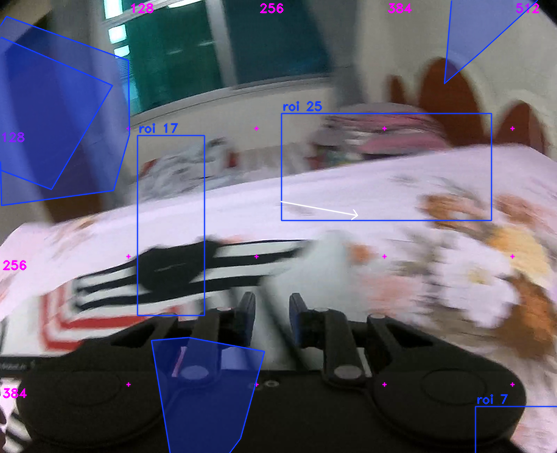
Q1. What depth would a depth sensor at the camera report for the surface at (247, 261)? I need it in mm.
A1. approx. 346mm

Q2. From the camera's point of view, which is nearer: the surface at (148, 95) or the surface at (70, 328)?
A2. the surface at (70, 328)

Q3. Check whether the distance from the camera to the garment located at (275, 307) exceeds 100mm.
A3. yes

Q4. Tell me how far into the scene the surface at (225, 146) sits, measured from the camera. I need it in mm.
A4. approx. 1496mm

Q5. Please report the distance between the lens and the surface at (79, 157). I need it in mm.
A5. approx. 1650mm

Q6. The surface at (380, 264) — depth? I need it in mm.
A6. approx. 309mm

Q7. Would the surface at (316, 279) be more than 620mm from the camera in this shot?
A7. no

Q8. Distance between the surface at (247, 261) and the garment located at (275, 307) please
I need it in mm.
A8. approx. 95mm

